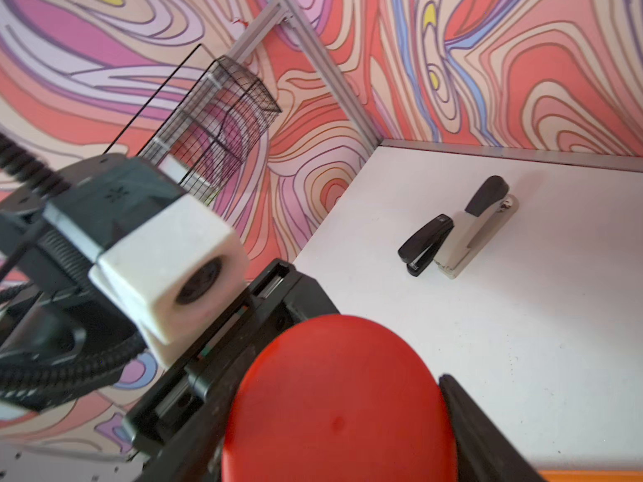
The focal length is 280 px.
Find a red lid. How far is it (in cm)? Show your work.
Location: (340, 410)
Edges: (235, 398), (442, 398)
Apparent size = 442 - 235 = 207 px
Actual size ≈ 5.9 cm
Depth = focal length × actual size / apparent size = 280 × 5.9 / 207 = 8.0 cm
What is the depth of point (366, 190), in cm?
69.5
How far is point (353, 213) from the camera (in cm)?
67.8
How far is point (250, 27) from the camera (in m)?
0.58
